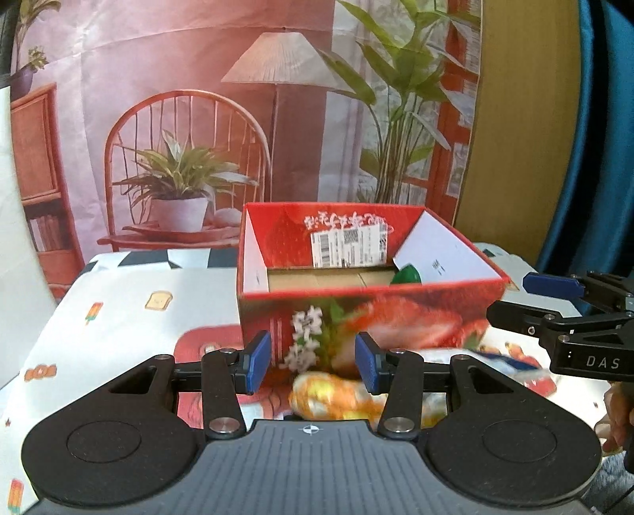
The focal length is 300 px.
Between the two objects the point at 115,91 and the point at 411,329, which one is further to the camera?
the point at 115,91

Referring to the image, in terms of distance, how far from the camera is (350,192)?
0.680 metres

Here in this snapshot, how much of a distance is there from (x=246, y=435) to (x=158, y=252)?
575mm

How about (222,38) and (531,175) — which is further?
(531,175)

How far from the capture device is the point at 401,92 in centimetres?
56.4

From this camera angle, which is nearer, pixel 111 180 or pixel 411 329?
pixel 411 329

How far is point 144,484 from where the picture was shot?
36 millimetres

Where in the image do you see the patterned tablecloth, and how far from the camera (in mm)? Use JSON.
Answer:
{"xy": [119, 317], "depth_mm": 371}

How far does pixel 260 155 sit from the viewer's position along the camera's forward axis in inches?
23.80

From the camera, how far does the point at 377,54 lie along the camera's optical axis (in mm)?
515

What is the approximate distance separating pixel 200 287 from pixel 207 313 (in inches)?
2.71

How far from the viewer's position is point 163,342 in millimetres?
342

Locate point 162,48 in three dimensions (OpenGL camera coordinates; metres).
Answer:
(-0.314, 0.460, -0.438)

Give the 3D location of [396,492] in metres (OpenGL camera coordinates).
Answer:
(0.015, -0.040, -0.039)

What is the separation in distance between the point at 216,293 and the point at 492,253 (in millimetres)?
606

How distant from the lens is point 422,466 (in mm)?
45

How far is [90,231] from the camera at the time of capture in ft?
2.007

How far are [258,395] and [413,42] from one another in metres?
0.744

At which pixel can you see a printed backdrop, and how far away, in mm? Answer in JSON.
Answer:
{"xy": [198, 99], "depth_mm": 516}
